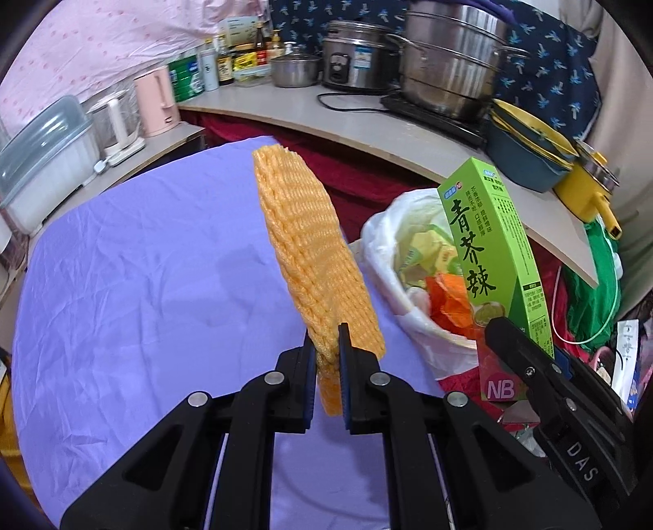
The depth of the spot at x=235, y=115 exceeds that of the spot at x=351, y=435 by 15.0 inches.
The distance from the camera to the spot at x=447, y=255 comes out to 12.8 inches.
From the lens, the spot at x=526, y=202 is about 14.8 inches away.
